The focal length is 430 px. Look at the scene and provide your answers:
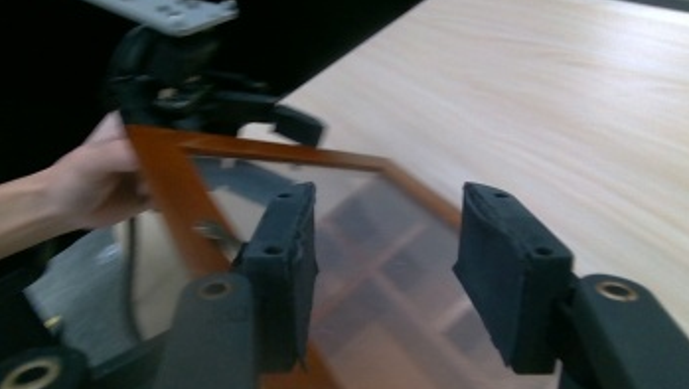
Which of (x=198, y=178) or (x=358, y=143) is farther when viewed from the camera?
(x=358, y=143)

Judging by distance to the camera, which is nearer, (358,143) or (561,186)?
(561,186)

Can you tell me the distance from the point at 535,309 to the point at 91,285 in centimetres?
187.2

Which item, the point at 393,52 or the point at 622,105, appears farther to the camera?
the point at 393,52

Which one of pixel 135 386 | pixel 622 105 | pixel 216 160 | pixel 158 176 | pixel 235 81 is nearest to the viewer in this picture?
pixel 135 386

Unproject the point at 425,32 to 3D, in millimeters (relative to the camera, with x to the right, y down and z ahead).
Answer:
(106, -211, 556)

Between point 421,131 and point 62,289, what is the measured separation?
1766mm

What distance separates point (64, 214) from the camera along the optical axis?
317 mm

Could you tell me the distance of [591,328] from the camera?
0.06 m

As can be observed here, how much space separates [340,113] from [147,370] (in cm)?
46.1

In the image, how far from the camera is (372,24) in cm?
112.2

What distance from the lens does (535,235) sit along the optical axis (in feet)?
0.26

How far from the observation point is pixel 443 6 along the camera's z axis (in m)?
0.58

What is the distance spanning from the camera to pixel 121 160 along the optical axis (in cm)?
27.1

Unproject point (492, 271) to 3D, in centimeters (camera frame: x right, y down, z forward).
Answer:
(3.0, 1.5, 8.5)

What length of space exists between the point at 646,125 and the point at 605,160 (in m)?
0.05

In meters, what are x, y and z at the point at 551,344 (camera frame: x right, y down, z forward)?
(0.037, 0.027, 0.076)

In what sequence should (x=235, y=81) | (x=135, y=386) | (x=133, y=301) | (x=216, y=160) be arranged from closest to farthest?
(x=135, y=386) → (x=216, y=160) → (x=235, y=81) → (x=133, y=301)

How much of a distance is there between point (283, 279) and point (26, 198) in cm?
33.6

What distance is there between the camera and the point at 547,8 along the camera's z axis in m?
0.50

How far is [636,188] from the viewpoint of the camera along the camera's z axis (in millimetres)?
317

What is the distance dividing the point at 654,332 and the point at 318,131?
0.28 metres

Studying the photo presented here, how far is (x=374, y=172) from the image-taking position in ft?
1.07
